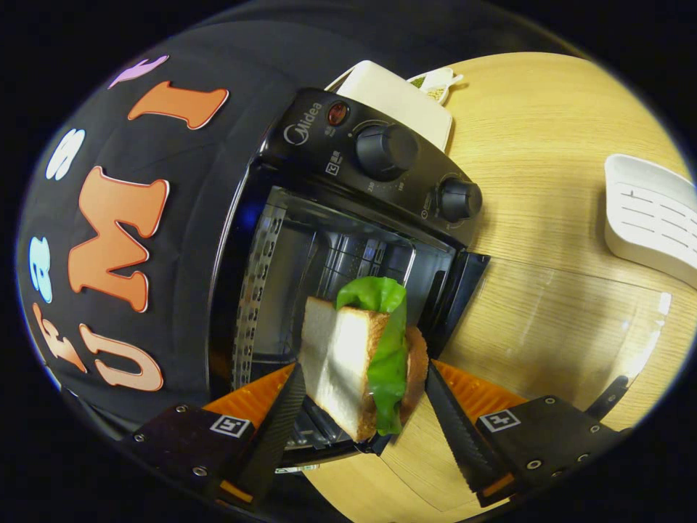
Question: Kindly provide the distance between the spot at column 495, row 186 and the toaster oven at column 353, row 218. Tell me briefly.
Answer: They're about 165 mm apart.

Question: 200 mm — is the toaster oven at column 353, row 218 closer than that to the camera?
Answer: yes

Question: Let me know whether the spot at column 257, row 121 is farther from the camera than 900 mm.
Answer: no

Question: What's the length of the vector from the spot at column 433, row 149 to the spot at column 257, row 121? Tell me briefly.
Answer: 539 mm

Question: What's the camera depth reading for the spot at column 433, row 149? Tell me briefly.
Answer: I'd say 132 mm.

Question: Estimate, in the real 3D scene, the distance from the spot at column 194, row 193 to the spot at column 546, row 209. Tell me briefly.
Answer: roughly 619 mm

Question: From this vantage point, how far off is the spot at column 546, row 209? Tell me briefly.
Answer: It's about 145 mm away.

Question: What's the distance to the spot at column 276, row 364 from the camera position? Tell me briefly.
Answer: Approximately 303 mm.

